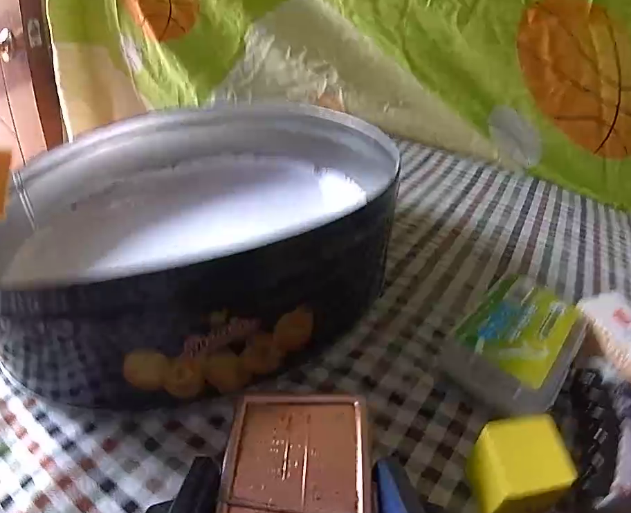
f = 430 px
Prompt: By how much does the camera's distance to the door at (x=12, y=48) exceed its distance to the spot at pixel (x=398, y=97) in cm?
Response: 11.1 cm

Prompt: Work out how far the stiff brown case at (x=288, y=503) is from the camera's viewpoint. Give it in cm.
Response: 8.9 cm

Prompt: Please identify which of the spot at pixel (x=531, y=201) and the tin at (x=178, y=296) is nearest the camera.
Response: the tin at (x=178, y=296)

Prompt: The spot at pixel (x=447, y=159): more than 19 cm from the lens or not? Return a boolean.
Response: true

Prompt: Compared to the spot at pixel (x=35, y=355), how much farther from the lens is the spot at pixel (x=222, y=44) in cm?
Response: 35.4 cm

Prompt: How far does the door at (x=12, y=48) sit from the spot at pixel (x=65, y=419) in cm?
Response: 76.9 cm

